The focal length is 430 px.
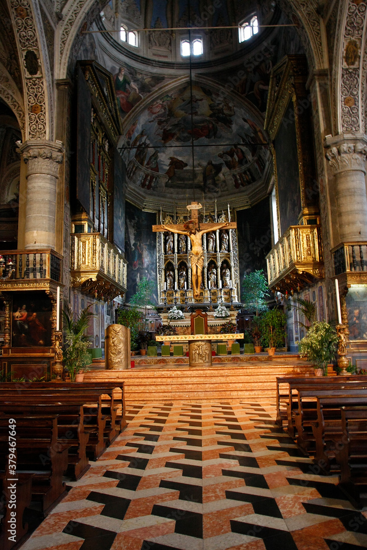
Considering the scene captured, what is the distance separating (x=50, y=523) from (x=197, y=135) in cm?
2768

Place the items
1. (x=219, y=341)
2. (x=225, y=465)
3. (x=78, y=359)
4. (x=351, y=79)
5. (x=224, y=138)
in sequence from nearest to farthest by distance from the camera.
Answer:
(x=225, y=465) → (x=78, y=359) → (x=351, y=79) → (x=219, y=341) → (x=224, y=138)

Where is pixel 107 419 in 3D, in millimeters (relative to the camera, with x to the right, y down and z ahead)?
(-1242, 2371, 7000)

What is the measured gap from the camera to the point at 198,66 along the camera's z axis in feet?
83.0

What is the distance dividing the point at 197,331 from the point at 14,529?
571 inches

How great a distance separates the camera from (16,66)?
1515cm

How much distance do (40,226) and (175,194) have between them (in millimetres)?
17898

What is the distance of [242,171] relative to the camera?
93.9 feet

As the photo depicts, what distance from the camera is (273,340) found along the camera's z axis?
18578 mm

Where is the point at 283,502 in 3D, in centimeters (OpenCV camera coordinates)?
(94, 216, 405)

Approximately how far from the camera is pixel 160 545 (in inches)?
130

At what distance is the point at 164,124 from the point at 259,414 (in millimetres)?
22700

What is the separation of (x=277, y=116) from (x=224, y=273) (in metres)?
11.4

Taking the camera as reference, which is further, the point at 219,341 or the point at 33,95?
the point at 219,341

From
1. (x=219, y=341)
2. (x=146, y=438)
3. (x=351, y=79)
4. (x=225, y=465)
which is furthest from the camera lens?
(x=219, y=341)

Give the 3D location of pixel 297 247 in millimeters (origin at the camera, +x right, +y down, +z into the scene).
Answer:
(3995, -975, 15016)

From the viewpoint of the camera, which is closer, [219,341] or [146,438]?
[146,438]

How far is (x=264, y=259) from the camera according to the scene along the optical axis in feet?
90.2

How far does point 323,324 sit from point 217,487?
8.06 m

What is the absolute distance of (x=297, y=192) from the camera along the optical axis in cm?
1655

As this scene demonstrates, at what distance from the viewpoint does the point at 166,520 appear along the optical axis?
3.76 metres

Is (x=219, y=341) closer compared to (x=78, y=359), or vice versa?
(x=78, y=359)

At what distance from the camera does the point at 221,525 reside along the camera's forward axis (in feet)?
11.9
